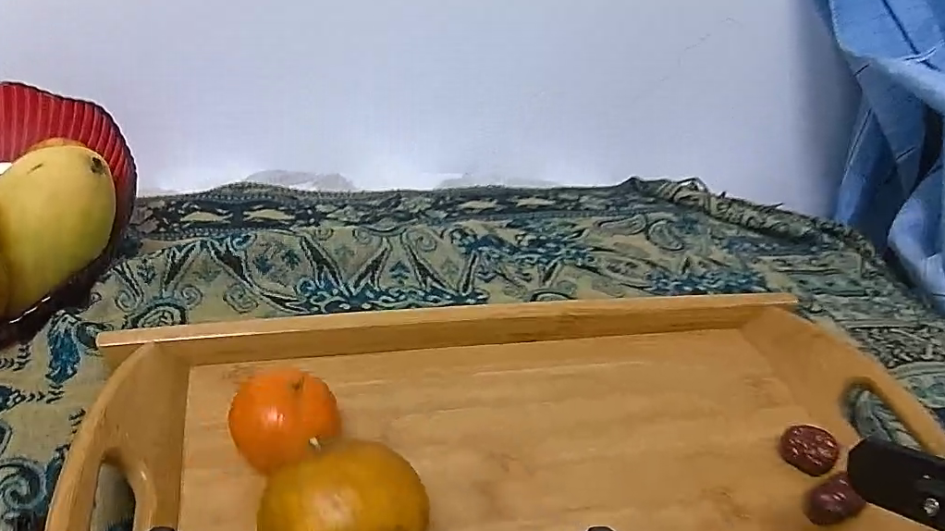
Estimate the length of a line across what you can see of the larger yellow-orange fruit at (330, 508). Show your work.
Physical span ≈ 5.4 cm
Endpoints: (256, 523), (426, 491)
Apparent span = √((426 − 256)² + (523 − 491)²) = 173 px
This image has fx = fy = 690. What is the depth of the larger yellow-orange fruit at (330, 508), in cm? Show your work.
Depth = focal length × physical span ÷ apparent span = 690 × 5.4 ÷ 173 = 21.5 cm
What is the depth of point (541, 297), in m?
0.405
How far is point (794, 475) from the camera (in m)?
0.272
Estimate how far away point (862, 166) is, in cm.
63.8
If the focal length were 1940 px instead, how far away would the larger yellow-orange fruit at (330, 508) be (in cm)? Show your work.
Depth = focal length × physical span ÷ apparent span = 1940 × 5.4 ÷ 173 = 60.6 cm
